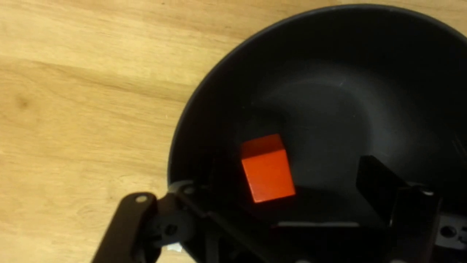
(1) Would a 1.6 centimeters slot accommodate the red block @ (269,175) widthwise?
Solution: nope
(2) How long is the red block @ (269,175) in reality? Report lengths in cm. Use a full sentence.
Solution: The span of the red block @ (269,175) along its longest direction is 4.3 centimeters.
(3) i need the depth for the black bowl @ (317,109)
Report lengths in cm. Use a full sentence.
Solution: The camera is separated from the black bowl @ (317,109) by 18.6 centimeters.
(4) Please report the distance between the lens and the red block @ (269,175). Report lengths in cm. Use a full sentence.
Solution: The red block @ (269,175) lies at roughly 16.7 centimeters from the camera.
